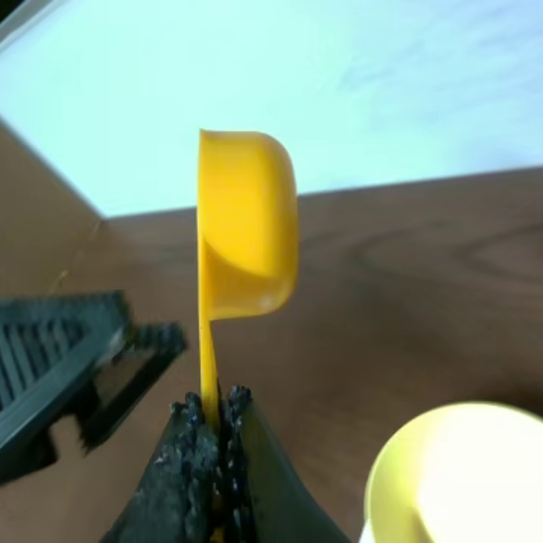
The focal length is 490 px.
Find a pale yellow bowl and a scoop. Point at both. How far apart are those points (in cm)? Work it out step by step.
Pale yellow bowl: pixel (486, 477), depth: about 28.7 cm
Scoop: pixel (245, 193), depth: about 13.8 cm
Difference in the image plane: about 21.3 cm
Depth difference = 28.7 - 13.8 = 14.9 cm
Straight-line distance = sqrt(difference in the image plane^2 + depth difference^2) = sqrt(21.3^2 + 14.9^2) = 26.0 cm
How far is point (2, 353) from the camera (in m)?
0.161
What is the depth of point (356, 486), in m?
0.380
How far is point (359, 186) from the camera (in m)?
0.586
